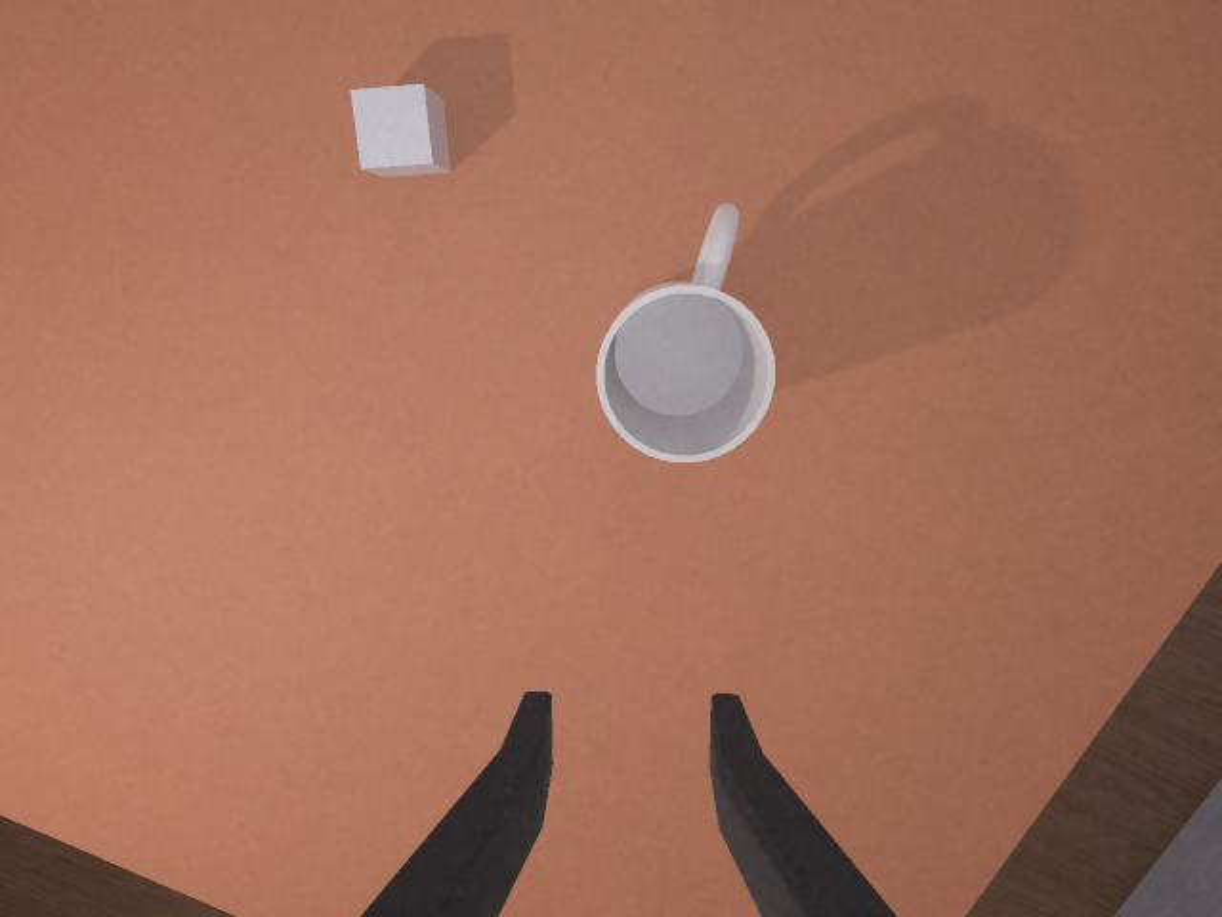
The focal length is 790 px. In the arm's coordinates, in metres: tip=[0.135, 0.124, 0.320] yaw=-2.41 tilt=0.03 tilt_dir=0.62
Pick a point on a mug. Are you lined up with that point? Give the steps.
Mug: pixel (688, 362)
Going straight down, the gripper lands at: (644, 458)
Error right in the image: about 0.023 m
Error up in the image: about 0.053 m
Image right, in the arm's axes = (cos(yaw), sin(yaw)) = (cos(-2.41), sin(-2.41)) = (-0.744, -0.668)
Image up, in the arm's axes = (-sin(yaw), cos(yaw)) = (0.668, -0.744)
Move = error right * image right + error up * image up = 0.023 * (-0.744, -0.668) + 0.053 * (0.668, -0.744) = (0.018, -0.055) m
New position = tip + move = (0.135, 0.124) + (0.018, -0.055) = (0.153, 0.069) m
Length of the move = sqrt(0.018^2 + (-0.055)^2) = 0.058 m
Lined up (within 0.02 m)? 0.058 >= 0.02, so no
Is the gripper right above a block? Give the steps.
Block: pixel (401, 130)
Going straight down, the gripper lands at: (644, 458)
Error right in the image: about -0.112 m
Error up in the image: about 0.162 m
Image right, in the arm's axes = (cos(yaw), sin(yaw)) = (cos(-2.41), sin(-2.41)) = (-0.744, -0.668)
Image up, in the arm's axes = (-sin(yaw), cos(yaw)) = (0.668, -0.744)
Move = error right * image right + error up * image up = -0.112 * (-0.744, -0.668) + 0.162 * (0.668, -0.744) = (0.192, -0.046) m
New position = tip + move = (0.135, 0.124) + (0.192, -0.046) = (0.327, 0.078) m
Length of the move = sqrt(0.192^2 + (-0.046)^2) = 0.197 m
Lined up (within 0.02 m)? 0.197 >= 0.02, so no
